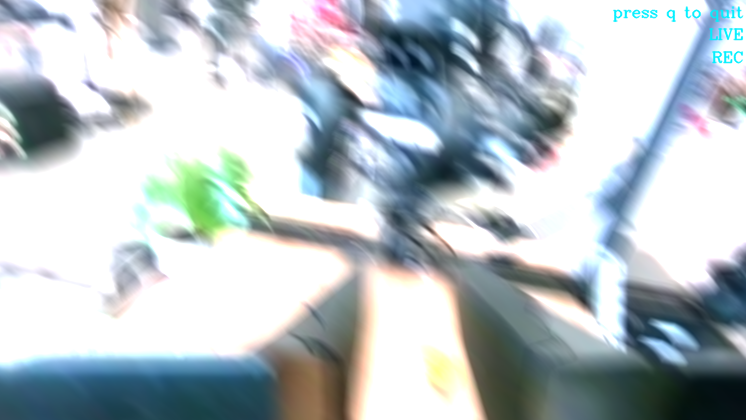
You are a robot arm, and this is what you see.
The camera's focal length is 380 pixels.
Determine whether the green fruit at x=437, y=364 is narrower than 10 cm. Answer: Yes
